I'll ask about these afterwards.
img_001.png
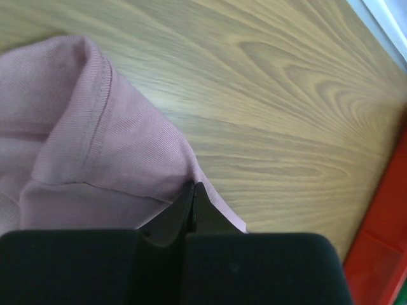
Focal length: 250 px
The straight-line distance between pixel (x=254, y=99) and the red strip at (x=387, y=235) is 35 cm.
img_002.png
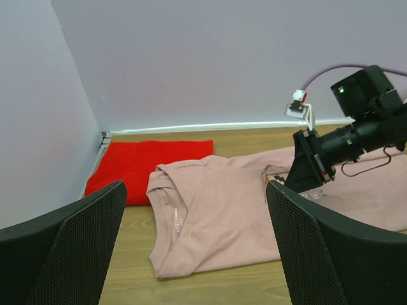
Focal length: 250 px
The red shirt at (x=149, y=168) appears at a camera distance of 58 cm.
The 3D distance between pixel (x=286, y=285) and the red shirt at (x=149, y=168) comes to 37 cm.
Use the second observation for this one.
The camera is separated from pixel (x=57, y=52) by 56 cm.
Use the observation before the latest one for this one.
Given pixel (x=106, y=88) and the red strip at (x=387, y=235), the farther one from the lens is the red strip at (x=387, y=235).
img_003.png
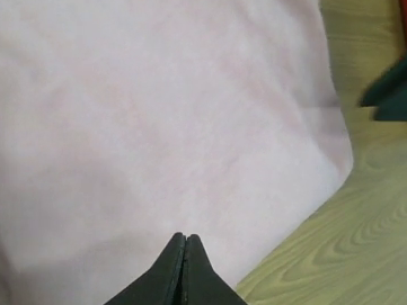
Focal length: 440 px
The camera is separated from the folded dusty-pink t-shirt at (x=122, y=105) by 22 cm.
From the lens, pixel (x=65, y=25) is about 21 cm away.
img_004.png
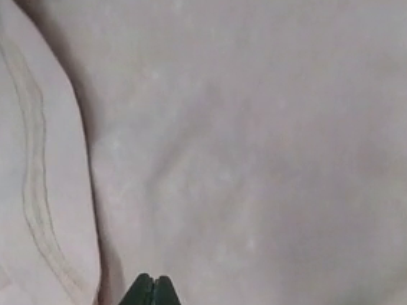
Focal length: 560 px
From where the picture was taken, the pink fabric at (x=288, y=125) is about 22 cm away.
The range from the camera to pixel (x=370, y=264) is 20 cm.
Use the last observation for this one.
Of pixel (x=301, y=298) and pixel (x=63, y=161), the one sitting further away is pixel (x=63, y=161).
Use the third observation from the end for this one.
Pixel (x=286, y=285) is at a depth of 40 cm.
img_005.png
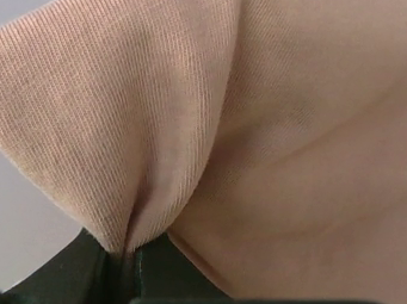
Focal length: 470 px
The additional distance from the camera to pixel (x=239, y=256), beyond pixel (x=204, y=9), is 4 cm.
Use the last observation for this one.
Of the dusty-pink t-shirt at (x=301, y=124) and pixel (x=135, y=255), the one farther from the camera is the dusty-pink t-shirt at (x=301, y=124).
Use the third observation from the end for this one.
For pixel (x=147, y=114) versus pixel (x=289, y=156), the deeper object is pixel (x=289, y=156).
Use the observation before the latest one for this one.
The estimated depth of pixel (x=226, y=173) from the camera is 23 cm.
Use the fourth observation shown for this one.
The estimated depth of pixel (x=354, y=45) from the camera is 22 cm.
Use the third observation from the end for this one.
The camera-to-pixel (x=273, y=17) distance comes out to 32 cm.
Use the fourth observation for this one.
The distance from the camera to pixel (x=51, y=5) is 28 cm.
